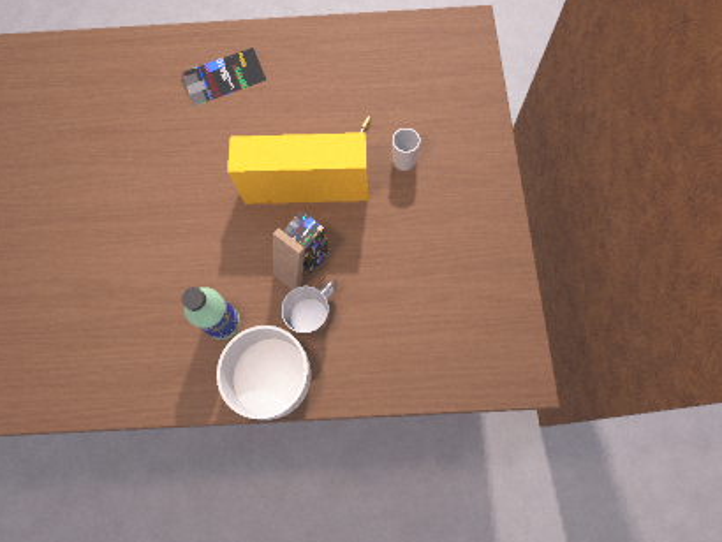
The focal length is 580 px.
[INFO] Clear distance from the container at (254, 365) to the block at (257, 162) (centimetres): 22.7
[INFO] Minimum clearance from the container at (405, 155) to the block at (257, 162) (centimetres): 4.5
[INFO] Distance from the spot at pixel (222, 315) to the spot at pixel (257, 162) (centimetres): 23.6
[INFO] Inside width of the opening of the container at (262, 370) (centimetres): 12.0
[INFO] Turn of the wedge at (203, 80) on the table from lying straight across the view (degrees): 23
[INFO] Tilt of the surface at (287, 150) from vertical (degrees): 90
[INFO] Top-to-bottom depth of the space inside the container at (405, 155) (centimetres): 6.4
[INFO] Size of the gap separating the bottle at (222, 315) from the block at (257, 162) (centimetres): 17.9
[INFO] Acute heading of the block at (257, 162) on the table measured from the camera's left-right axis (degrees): 1
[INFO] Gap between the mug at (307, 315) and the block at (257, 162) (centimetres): 14.9
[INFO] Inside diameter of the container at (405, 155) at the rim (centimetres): 4.2
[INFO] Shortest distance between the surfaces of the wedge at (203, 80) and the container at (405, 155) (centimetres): 28.8
